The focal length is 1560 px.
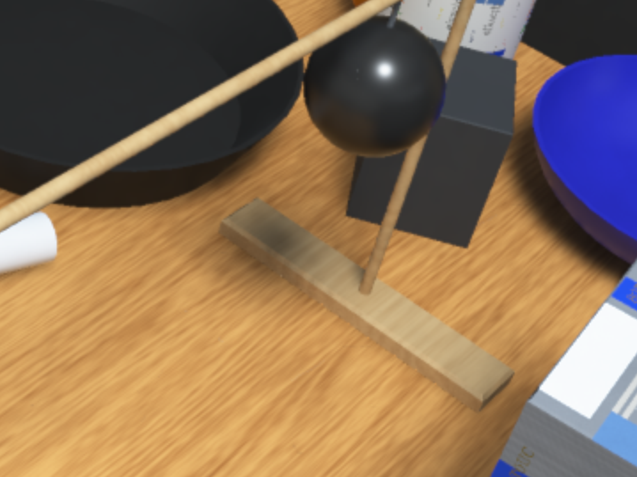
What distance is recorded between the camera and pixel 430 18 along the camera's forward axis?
2.769 feet

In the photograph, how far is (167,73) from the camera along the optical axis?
88.7 centimetres

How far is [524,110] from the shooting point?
37.45 inches

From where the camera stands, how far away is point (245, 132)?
2.792ft

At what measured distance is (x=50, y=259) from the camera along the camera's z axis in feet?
2.432

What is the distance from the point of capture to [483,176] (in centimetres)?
80.7

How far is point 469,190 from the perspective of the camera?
81.4 cm

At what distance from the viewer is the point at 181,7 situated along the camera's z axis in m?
0.922
